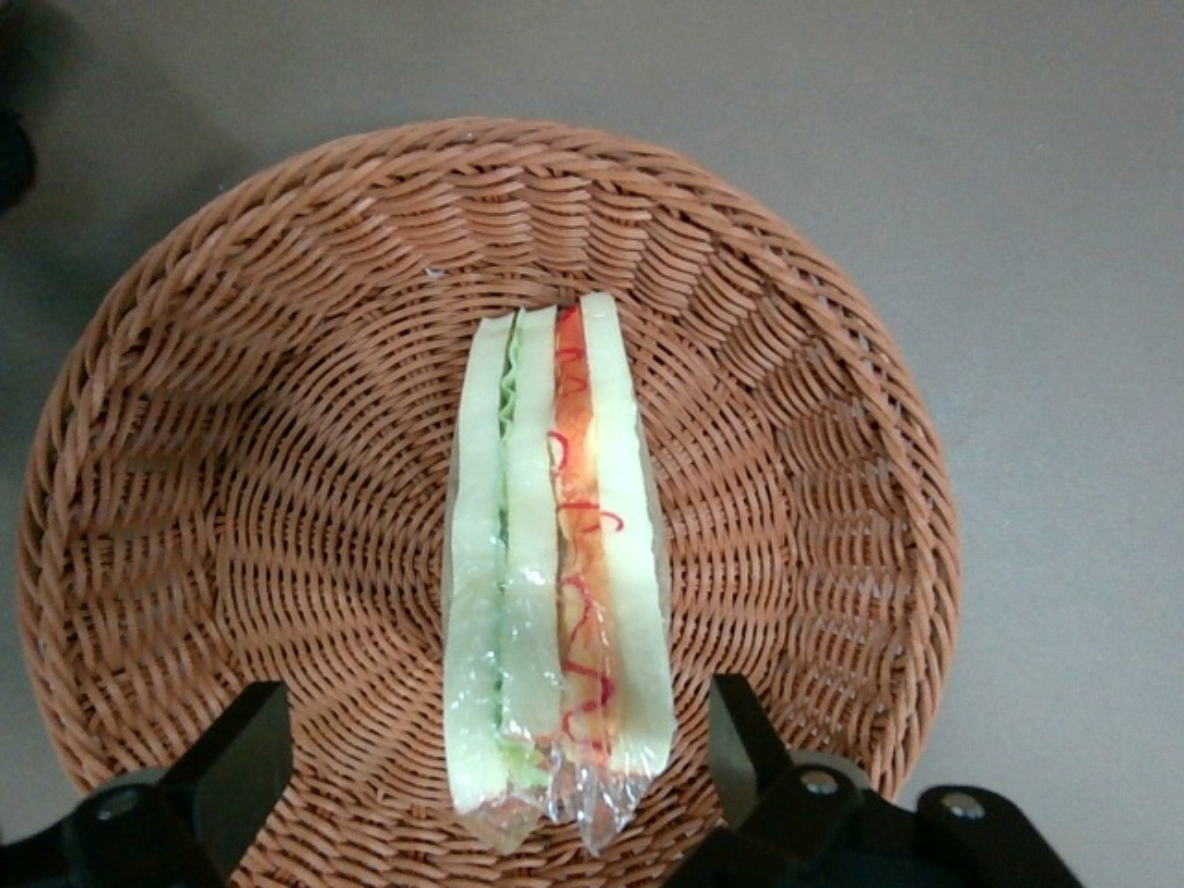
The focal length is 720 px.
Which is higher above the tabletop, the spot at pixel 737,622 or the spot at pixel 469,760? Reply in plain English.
It's the spot at pixel 469,760.
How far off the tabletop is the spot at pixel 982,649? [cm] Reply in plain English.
It's 0.0 centimetres up.
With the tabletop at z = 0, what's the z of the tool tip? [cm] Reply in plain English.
The tips are 11.5 centimetres up.
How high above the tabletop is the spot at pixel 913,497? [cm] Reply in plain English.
It's 6.1 centimetres up.
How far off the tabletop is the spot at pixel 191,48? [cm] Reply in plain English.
It's 0.0 centimetres up.
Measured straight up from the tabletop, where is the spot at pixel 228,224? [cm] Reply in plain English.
Its height is 5.8 centimetres.
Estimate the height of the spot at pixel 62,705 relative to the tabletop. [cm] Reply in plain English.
It's 5.7 centimetres up.
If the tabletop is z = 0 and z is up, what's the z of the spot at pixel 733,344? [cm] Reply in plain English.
Its height is 2.3 centimetres.
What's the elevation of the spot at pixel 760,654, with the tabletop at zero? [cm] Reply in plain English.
It's 1.5 centimetres up.
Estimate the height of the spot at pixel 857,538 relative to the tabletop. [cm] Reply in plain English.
It's 3.9 centimetres up.
